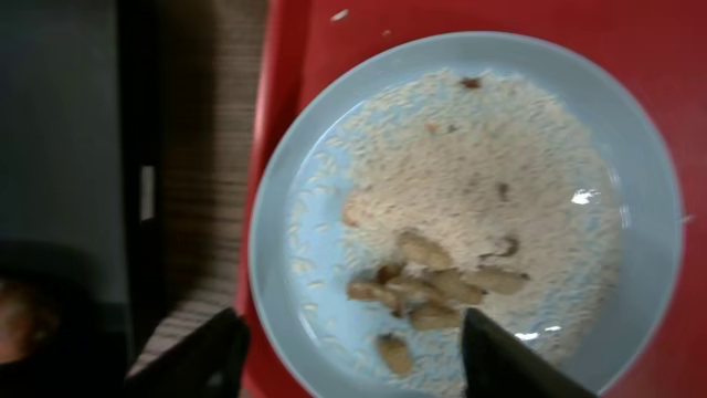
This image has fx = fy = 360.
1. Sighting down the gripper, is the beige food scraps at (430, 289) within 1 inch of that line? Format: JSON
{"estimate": false}
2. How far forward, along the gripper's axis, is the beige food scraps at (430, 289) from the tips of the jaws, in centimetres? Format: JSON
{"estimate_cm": 5.8}
